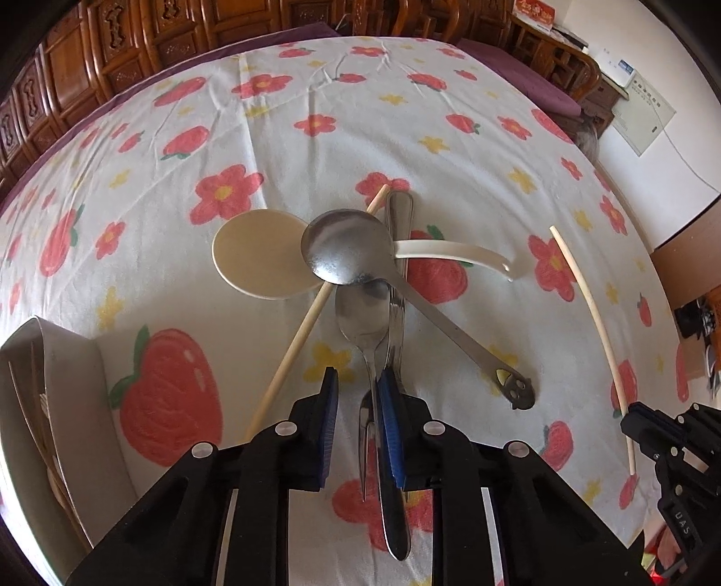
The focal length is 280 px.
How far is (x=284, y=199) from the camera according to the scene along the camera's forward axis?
164 millimetres

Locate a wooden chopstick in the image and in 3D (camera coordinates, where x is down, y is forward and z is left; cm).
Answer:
[301,333], at (1.3, 13.0, 2.8)

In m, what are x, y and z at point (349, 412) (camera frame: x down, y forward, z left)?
(0.051, 0.126, 0.005)

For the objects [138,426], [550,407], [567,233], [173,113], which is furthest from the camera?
[173,113]

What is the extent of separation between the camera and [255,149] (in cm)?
18.0

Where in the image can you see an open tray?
(67, 355)

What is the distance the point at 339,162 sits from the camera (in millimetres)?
179

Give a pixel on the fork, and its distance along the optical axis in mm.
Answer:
(366, 412), 126 mm

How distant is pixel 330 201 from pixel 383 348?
0.097 m

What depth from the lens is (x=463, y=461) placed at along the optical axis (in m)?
0.062

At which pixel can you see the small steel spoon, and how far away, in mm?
(367,329), 136 mm

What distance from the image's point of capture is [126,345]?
4.89 inches

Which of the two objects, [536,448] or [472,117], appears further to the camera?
[472,117]

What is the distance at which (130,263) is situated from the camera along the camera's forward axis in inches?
5.57

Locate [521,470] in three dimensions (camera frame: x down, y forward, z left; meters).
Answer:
(0.044, 0.055, -0.043)

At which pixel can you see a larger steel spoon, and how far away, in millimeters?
(347, 248), 137 millimeters

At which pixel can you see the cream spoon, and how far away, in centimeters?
(256, 254), 12.8 centimeters

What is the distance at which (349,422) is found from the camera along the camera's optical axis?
12.5 cm

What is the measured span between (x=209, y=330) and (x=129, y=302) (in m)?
0.069

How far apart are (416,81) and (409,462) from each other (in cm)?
35.7

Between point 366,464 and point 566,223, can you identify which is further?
point 566,223

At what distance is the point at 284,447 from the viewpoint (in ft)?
0.230

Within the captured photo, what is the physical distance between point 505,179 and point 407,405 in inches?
7.96
